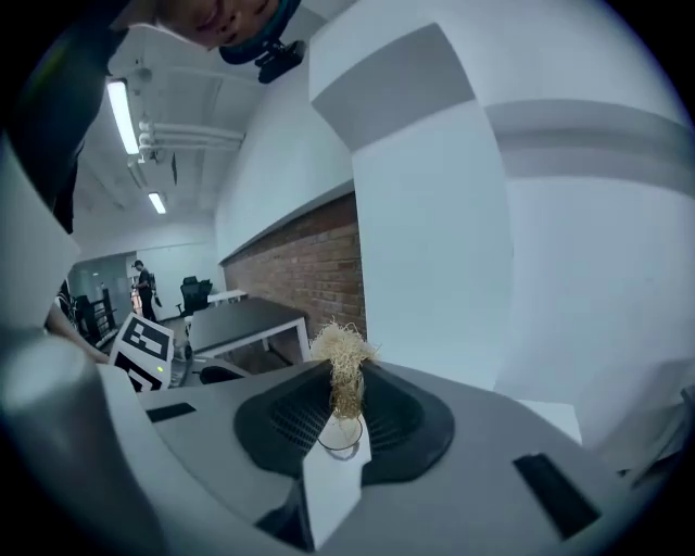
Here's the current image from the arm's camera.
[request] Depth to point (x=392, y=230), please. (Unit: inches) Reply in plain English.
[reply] Looks like 16.2 inches.
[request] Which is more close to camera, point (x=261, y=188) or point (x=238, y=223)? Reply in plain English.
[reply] Point (x=261, y=188), I think.
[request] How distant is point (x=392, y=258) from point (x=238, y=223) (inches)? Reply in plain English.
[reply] The distance is about 74.7 inches.
